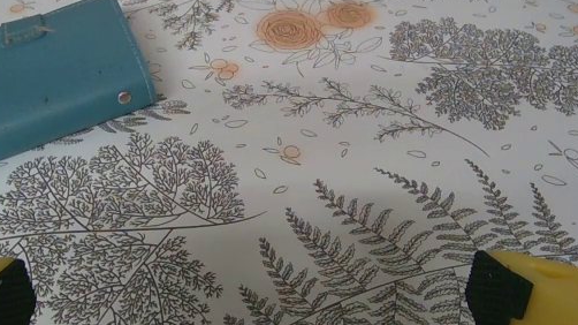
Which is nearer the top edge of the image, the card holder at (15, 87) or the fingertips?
the card holder at (15, 87)
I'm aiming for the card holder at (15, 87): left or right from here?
left
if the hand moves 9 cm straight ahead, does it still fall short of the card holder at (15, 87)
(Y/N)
Y
